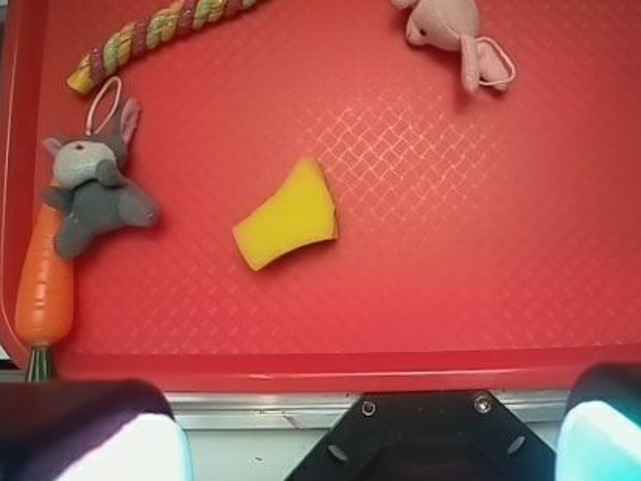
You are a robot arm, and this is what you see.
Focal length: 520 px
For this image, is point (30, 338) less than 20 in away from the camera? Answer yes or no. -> Yes
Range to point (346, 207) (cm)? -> About 29.7 cm.
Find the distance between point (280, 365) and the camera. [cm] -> I'd estimate 29.0 cm.
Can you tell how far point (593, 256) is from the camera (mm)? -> The depth is 283 mm.
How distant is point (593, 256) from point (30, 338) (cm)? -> I'd say 32.3 cm.
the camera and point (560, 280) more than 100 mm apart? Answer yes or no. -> Yes
